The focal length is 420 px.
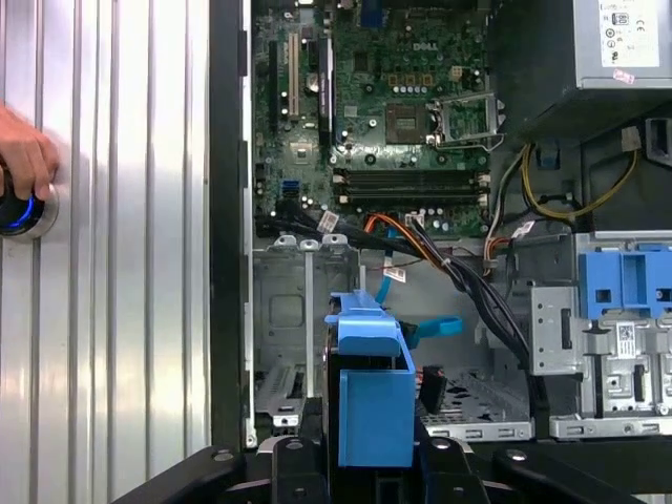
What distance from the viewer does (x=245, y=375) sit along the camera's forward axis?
0.272 m

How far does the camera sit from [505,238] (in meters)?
0.404

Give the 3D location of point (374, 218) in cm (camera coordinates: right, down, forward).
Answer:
(3.9, -3.6, 39.8)

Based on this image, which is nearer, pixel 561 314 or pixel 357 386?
pixel 357 386

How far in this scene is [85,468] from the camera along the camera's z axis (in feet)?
1.412

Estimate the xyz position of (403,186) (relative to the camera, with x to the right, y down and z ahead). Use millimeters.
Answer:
(71, -71, 423)

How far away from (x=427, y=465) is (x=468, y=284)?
28.5cm

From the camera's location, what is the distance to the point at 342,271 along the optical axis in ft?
1.422

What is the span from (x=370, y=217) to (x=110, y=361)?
31.0cm

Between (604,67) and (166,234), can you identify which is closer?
(604,67)

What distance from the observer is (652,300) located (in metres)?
0.279

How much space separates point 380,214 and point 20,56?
42.5 cm

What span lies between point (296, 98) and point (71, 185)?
0.257 m

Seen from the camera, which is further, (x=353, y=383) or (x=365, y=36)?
(x=365, y=36)

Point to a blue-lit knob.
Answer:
(19,215)

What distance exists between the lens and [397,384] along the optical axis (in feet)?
0.357

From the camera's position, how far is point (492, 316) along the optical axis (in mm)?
327

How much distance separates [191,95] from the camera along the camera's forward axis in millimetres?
449
